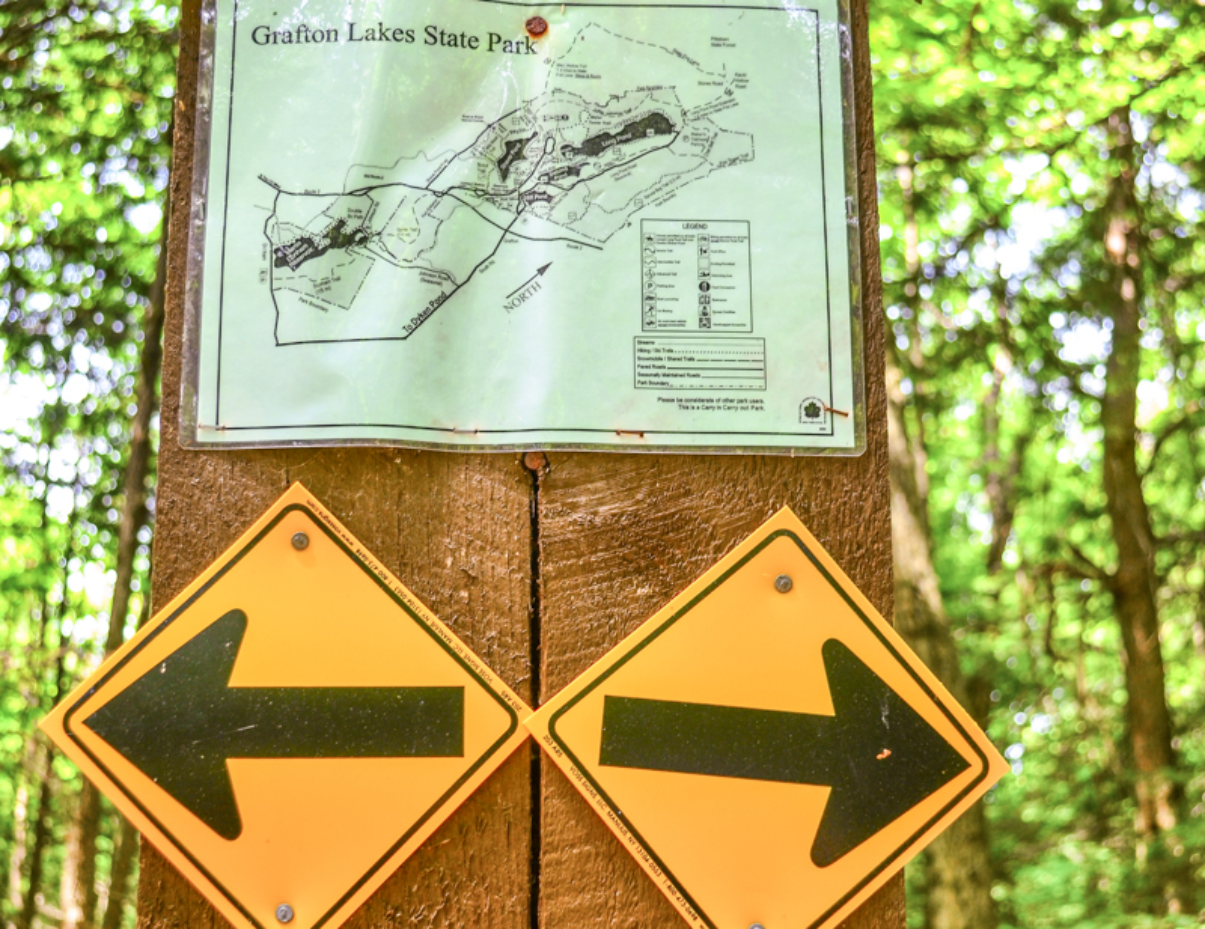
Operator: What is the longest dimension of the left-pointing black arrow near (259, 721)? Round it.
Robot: approximately 6 inches
